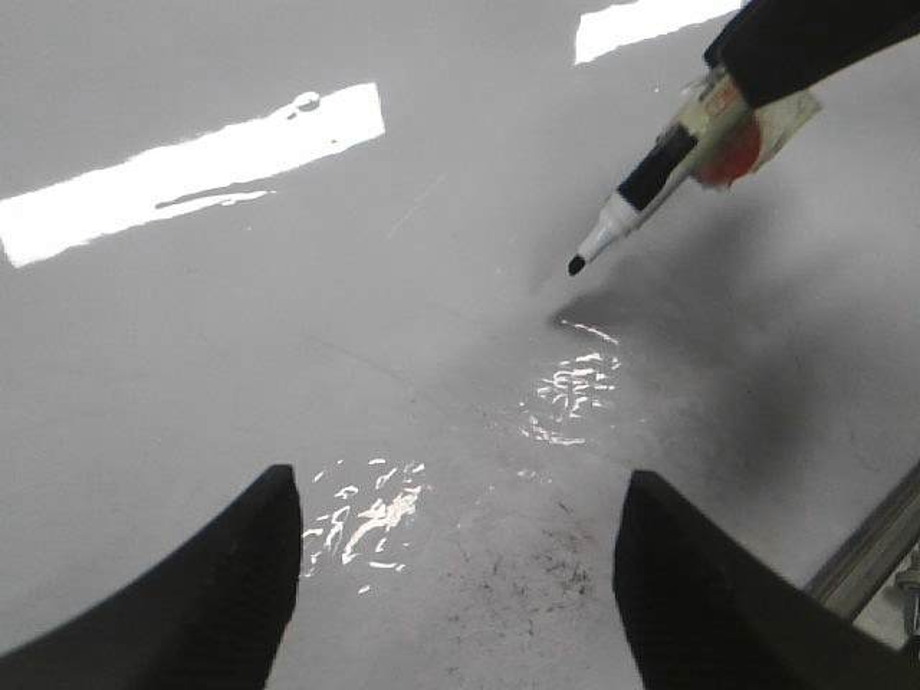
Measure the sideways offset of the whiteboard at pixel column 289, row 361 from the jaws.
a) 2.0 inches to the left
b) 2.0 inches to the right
a
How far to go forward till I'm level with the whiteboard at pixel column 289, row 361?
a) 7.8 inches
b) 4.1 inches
b
